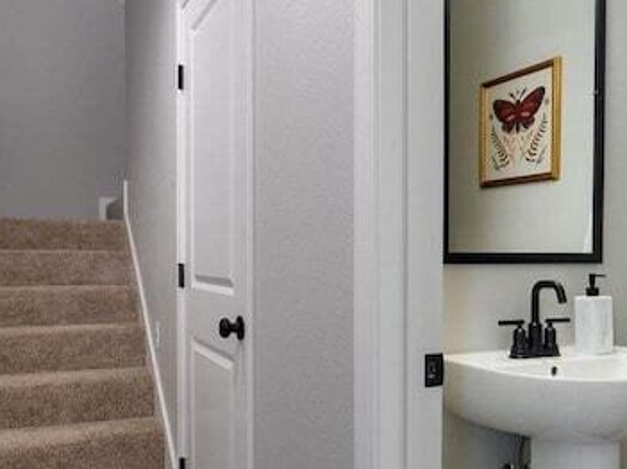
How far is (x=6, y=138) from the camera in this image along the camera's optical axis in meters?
4.65

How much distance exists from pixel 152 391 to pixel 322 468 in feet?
6.06

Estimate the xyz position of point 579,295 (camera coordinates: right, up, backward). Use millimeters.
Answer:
(739, -170, -1856)

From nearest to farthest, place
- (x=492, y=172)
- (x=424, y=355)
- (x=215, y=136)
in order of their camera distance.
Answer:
(x=424, y=355)
(x=492, y=172)
(x=215, y=136)

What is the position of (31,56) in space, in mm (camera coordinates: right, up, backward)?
(-1914, 1204, -4723)

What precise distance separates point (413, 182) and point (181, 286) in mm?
1500

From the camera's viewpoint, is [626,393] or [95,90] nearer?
[626,393]

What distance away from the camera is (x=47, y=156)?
4.75m

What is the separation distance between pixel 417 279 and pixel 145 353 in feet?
7.78

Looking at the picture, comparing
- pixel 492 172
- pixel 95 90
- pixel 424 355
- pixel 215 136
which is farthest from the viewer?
pixel 95 90

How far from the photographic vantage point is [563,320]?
5.94 feet

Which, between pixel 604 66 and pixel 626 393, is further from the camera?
pixel 604 66

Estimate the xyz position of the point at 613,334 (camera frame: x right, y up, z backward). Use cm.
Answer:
(82, -27, -181)

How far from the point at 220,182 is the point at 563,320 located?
105 centimetres

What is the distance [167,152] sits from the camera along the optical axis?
280 cm

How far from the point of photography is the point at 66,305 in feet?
11.2

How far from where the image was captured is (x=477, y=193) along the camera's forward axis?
175 centimetres

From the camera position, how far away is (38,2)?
475 cm

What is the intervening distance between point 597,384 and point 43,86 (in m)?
4.39

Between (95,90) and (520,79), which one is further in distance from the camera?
(95,90)

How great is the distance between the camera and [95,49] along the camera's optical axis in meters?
4.90

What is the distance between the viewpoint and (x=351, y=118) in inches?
48.7

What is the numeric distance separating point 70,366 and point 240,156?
182cm
